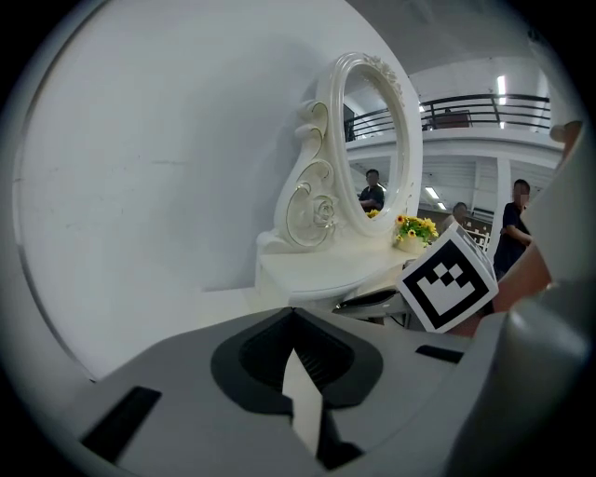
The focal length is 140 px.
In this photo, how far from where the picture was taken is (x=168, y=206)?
218 millimetres

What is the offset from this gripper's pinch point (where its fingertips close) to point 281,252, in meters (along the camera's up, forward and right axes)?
(0.026, 0.168, -0.038)

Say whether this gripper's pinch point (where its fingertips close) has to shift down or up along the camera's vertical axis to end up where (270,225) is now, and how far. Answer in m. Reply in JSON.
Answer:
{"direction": "up", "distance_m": 0.082}

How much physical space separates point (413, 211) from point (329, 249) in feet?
2.083

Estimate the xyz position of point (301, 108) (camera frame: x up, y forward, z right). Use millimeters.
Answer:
(267, 226, 10)

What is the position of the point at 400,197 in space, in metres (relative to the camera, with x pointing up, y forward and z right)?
(0.178, 0.506, 0.446)

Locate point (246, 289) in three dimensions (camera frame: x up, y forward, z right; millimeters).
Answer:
(-115, 296, -113)

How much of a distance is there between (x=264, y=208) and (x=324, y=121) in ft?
0.744

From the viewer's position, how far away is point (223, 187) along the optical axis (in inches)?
10.30

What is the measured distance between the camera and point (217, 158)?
0.797ft

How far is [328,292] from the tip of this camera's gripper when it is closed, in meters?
0.075

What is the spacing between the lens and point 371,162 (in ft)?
9.449

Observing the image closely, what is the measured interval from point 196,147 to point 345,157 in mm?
317

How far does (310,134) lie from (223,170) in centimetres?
19.0

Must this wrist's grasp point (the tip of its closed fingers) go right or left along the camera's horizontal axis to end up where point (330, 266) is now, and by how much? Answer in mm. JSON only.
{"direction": "right", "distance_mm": 54}

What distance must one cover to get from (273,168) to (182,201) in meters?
0.208

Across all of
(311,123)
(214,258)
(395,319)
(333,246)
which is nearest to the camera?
(395,319)

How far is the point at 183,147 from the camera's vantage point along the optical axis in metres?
0.206

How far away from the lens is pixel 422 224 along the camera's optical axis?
1.487 ft

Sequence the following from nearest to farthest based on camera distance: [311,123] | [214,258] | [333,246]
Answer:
1. [311,123]
2. [214,258]
3. [333,246]

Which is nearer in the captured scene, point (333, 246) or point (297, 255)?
point (297, 255)

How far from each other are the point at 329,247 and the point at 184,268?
33.9 centimetres

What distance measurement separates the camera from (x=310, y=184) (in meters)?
0.271

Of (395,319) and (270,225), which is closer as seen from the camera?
(395,319)

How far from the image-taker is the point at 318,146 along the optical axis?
0.253 metres

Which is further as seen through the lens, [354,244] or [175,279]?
[354,244]

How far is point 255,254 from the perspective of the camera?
313mm
